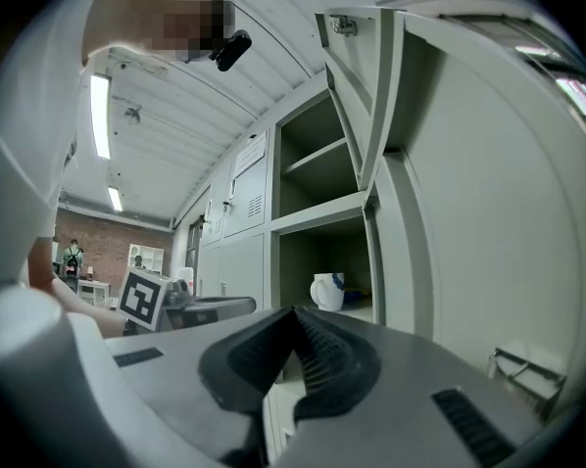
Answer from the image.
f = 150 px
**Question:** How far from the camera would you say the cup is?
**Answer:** 325 mm

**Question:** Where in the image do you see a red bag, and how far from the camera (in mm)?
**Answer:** I can't find the red bag in this picture.

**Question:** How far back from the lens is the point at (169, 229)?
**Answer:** 3545 mm

